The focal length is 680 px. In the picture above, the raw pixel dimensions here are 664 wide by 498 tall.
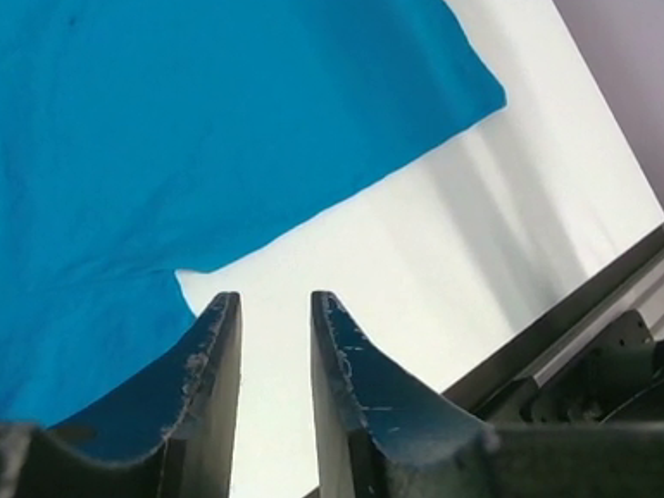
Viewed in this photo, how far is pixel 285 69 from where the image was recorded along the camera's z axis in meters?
0.480

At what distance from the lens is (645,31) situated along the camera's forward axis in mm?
751

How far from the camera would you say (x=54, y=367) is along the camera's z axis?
1.060ft

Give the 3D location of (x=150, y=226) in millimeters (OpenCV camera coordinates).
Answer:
(-104, -13, 380)

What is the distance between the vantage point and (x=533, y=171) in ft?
2.069

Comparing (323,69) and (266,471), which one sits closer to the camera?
(266,471)

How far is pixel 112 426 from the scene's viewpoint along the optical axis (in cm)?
7.5

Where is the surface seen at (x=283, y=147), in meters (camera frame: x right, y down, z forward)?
(-0.034, -0.070, 0.457)

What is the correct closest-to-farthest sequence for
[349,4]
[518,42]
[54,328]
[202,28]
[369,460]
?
[369,460] → [54,328] → [202,28] → [349,4] → [518,42]

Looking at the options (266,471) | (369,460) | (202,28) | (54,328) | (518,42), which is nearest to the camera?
(369,460)

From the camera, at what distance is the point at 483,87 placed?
61.8cm

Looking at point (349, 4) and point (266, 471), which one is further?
point (349, 4)

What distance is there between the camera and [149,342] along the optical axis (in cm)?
35.4

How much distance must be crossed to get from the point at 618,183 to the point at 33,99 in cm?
58.3

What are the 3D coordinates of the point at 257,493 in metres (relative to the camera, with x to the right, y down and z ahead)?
(-0.042, 0.135, 0.374)

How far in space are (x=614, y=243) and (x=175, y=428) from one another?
2.190 feet

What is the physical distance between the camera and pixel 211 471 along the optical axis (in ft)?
0.287

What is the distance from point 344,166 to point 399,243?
0.070m

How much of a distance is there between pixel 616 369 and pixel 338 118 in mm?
292

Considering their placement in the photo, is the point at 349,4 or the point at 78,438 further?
the point at 349,4

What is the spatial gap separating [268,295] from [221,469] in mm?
316

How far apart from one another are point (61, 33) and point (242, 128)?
12.6cm

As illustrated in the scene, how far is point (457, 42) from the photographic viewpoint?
616 mm
